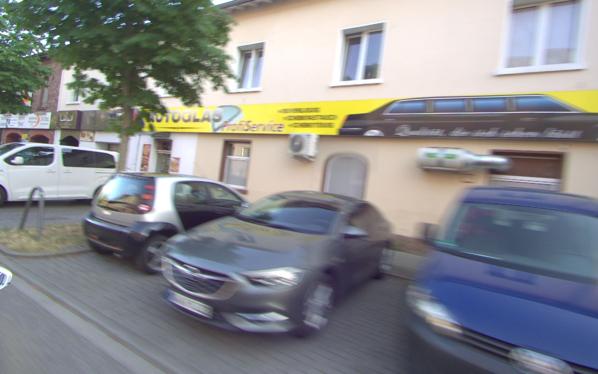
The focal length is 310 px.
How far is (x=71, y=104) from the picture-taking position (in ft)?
59.6

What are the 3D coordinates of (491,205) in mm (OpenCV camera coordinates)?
(2089, 104, 3368)

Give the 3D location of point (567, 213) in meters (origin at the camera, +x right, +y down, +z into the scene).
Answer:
(2.59, 0.17, 2.98)

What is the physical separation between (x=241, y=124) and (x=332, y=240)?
28.0 feet

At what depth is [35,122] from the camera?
20275 mm

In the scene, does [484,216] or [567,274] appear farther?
[484,216]

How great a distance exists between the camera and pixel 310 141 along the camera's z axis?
932 cm

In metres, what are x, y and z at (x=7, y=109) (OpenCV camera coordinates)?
(-12.50, -3.51, 13.09)

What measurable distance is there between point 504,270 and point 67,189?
1152 centimetres

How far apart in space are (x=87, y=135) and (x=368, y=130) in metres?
16.1

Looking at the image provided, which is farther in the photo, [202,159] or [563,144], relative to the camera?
[202,159]

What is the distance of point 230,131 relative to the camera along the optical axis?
11.4 m

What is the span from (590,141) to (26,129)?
29664 millimetres

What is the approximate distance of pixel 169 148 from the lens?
13.8 m

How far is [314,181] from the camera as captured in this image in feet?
31.9

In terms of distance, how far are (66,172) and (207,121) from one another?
488 cm

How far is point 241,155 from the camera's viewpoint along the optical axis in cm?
1164

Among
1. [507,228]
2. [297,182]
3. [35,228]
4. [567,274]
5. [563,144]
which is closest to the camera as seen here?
[567,274]

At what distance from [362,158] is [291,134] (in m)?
2.30

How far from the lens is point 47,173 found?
30.2ft

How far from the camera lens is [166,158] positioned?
1504 cm

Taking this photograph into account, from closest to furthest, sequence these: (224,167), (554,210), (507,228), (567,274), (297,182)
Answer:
(567,274)
(554,210)
(507,228)
(297,182)
(224,167)

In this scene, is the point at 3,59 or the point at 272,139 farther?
the point at 3,59
